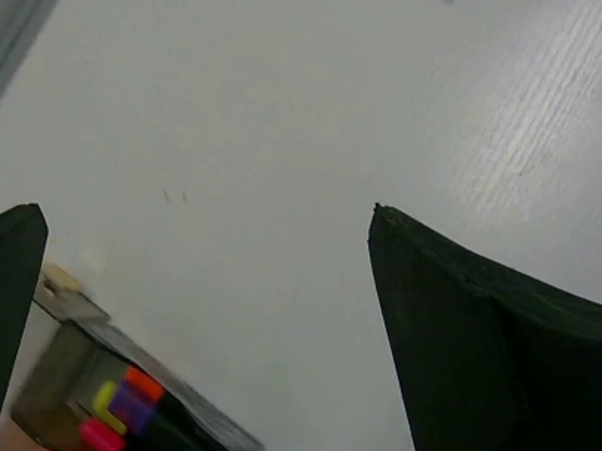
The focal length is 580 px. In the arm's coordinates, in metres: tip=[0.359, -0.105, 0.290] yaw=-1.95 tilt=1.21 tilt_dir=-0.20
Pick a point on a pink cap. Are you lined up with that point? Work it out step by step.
Pink cap: pixel (98, 436)
Going straight down, the gripper lands at: (390, 287)
Error right in the image ≈ -0.207 m
Error up in the image ≈ -0.100 m
Image right, in the arm's axes = (cos(yaw), sin(yaw)) = (cos(-1.95), sin(-1.95)) = (-0.370, -0.929)
Image up, in the arm's axes = (-sin(yaw), cos(yaw)) = (0.929, -0.370)
Move = error right × image right + error up × image up = -0.207 × (-0.370, -0.929) + (-0.100) × (0.929, -0.370) = (-0.016, 0.229) m
Goal = tip + move = (0.359, -0.105) + (-0.016, 0.229) = (0.343, 0.124) m
Distance to move = √((-0.016)² + 0.229²) = 0.230 m
Lined up (within 0.02 m)? 0.230 ≥ 0.02, so no
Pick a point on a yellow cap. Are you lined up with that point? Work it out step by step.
Yellow cap: pixel (105, 394)
Going straight down, the gripper lands at: (390, 287)
Error right in the image ≈ -0.211 m
Error up in the image ≈ -0.072 m
Image right, in the arm's axes = (cos(yaw), sin(yaw)) = (cos(-1.95), sin(-1.95)) = (-0.370, -0.929)
Image up, in the arm's axes = (-sin(yaw), cos(yaw)) = (0.929, -0.370)
Move = error right × image right + error up × image up = -0.211 × (-0.370, -0.929) + (-0.072) × (0.929, -0.370) = (0.011, 0.223) m
Goal = tip + move = (0.359, -0.105) + (0.011, 0.223) = (0.370, 0.118) m
Distance to move = √(0.011² + 0.223²) = 0.223 m
Lined up (within 0.02 m)? 0.223 ≥ 0.02, so no
